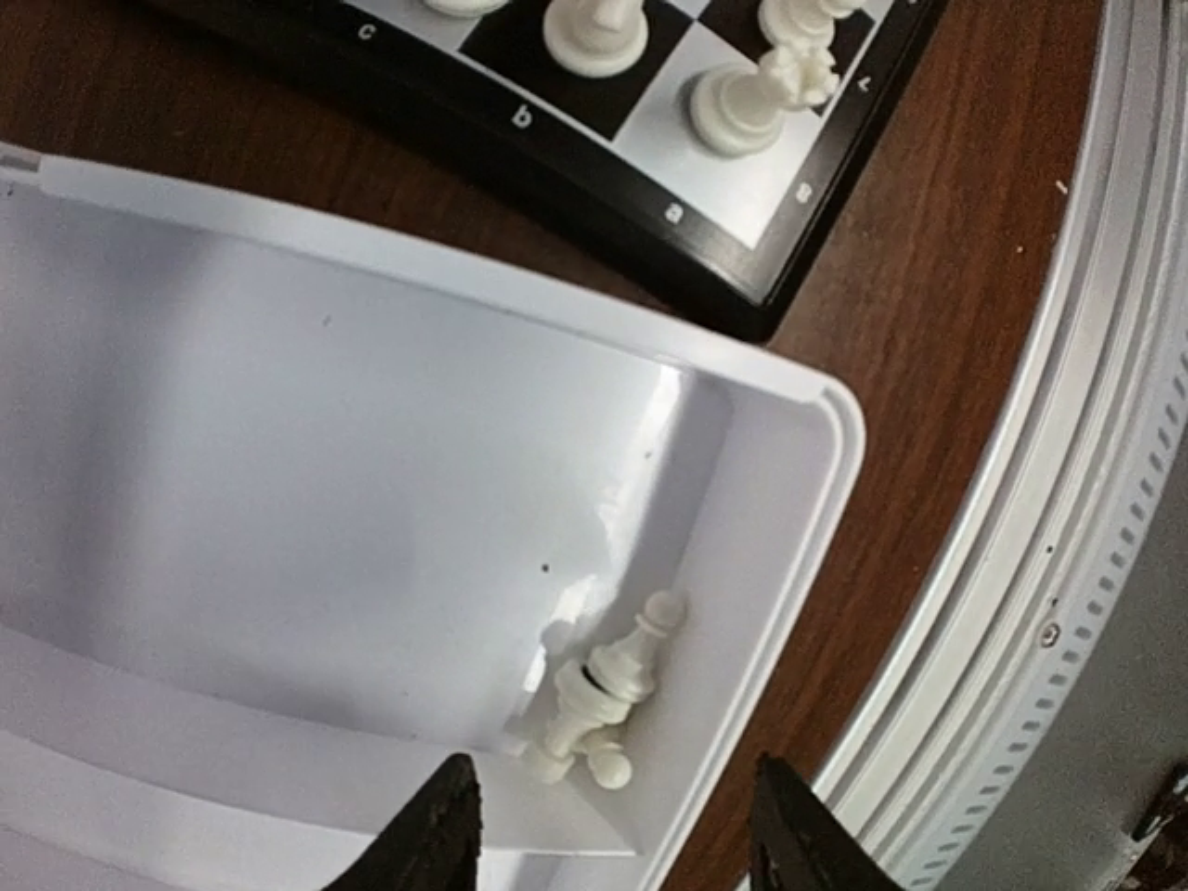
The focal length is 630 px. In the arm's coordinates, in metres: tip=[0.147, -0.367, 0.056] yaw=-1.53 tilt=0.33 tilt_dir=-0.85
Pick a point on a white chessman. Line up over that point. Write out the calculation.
White chessman: at (739, 106)
Where the gripper would land: (574, 677)
Offset right in the image ≈ 0.026 m
Offset up in the image ≈ 0.111 m
Image right, in the arm's axes = (cos(yaw), sin(yaw)) = (cos(-1.53), sin(-1.53)) = (0.041, -0.999)
Image up, in the arm's axes = (-sin(yaw), cos(yaw)) = (0.999, 0.041)
Move = offset right × image right + offset up × image up = 0.026 × (0.041, -0.999) + 0.111 × (0.999, 0.041) = (0.112, -0.021) m
Goal = tip + move = (0.147, -0.367) + (0.112, -0.021) = (0.259, -0.388) m
Length of the move = √(0.112² + (-0.021)²) = 0.114 m
Lined up already (within 0.02 m)? 0.114 ≥ 0.02, so no
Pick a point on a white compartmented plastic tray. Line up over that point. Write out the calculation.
White compartmented plastic tray: at (331, 464)
Where the gripper would land: (574, 677)
Offset right in the image ≈ -0.046 m
Offset up in the image ≈ 0.048 m
Image right, in the arm's axes = (cos(yaw), sin(yaw)) = (cos(-1.53), sin(-1.53)) = (0.041, -0.999)
Image up, in the arm's axes = (-sin(yaw), cos(yaw)) = (0.999, 0.041)
Move = offset right × image right + offset up × image up = -0.046 × (0.041, -0.999) + 0.048 × (0.999, 0.041) = (0.046, 0.048) m
Goal = tip + move = (0.147, -0.367) + (0.046, 0.048) = (0.193, -0.319) m
Length of the move = √(0.046² + 0.048²) = 0.066 m
Lined up already (within 0.02 m)? 0.066 ≥ 0.02, so no
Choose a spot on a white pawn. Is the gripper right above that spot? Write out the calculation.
White pawn: at (596, 38)
Where the gripper would land: (574, 677)
Offset right in the image ≈ 0.001 m
Offset up in the image ≈ 0.121 m
Image right, in the arm's axes = (cos(yaw), sin(yaw)) = (cos(-1.53), sin(-1.53)) = (0.041, -0.999)
Image up, in the arm's axes = (-sin(yaw), cos(yaw)) = (0.999, 0.041)
Move = offset right × image right + offset up × image up = 0.001 × (0.041, -0.999) + 0.121 × (0.999, 0.041) = (0.121, 0.004) m
Goal = tip + move = (0.147, -0.367) + (0.121, 0.004) = (0.268, -0.363) m
Length of the move = √(0.121² + 0.004²) = 0.121 m
Lined up (within 0.02 m)? 0.121 ≥ 0.02, so no
